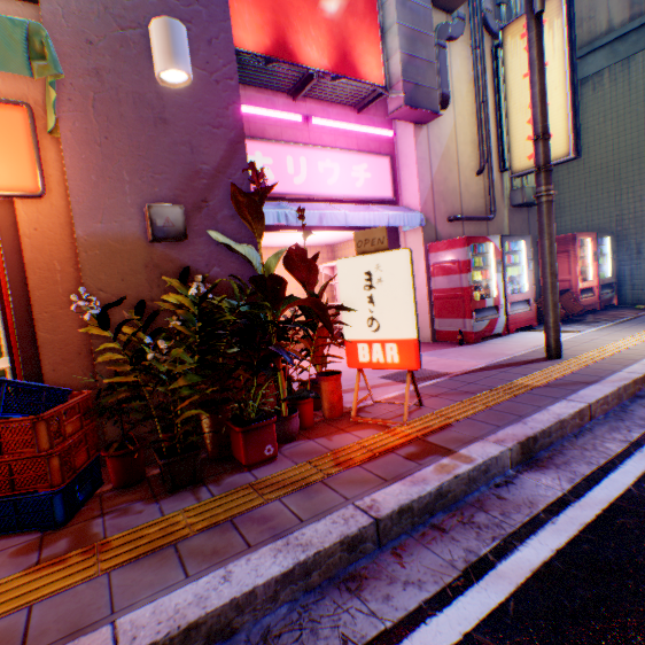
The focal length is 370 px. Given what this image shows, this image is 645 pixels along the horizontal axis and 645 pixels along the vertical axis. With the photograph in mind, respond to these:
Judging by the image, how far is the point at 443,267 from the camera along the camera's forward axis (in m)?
7.57

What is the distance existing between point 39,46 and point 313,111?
5.48 meters

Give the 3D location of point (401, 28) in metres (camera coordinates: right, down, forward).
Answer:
(1.42, -5.38, 6.73)

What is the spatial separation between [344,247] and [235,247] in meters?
5.93

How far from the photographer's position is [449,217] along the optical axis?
8.19 meters

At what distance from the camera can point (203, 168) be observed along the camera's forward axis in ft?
11.3

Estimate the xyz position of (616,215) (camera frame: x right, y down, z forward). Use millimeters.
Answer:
(8176, -3002, 10628)

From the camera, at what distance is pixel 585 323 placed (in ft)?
28.2

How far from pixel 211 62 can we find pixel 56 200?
1.95 meters

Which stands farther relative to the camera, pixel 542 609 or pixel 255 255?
pixel 255 255

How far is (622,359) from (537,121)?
348 centimetres

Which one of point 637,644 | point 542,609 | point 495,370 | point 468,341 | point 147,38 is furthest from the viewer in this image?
point 468,341

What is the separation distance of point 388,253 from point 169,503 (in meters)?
2.84

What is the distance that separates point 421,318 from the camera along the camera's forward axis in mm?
8115

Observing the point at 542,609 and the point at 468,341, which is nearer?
the point at 542,609

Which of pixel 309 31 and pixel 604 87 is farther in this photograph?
pixel 604 87

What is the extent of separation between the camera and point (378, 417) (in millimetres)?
3875

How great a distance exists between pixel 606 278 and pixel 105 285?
1225 cm

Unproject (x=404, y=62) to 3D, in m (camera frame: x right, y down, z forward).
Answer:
(1.49, -4.79, 6.79)

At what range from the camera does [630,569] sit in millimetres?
1975

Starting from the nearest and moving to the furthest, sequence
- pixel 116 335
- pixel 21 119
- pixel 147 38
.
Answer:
pixel 116 335
pixel 21 119
pixel 147 38

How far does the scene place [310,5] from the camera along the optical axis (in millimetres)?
5918

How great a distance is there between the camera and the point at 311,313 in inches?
146
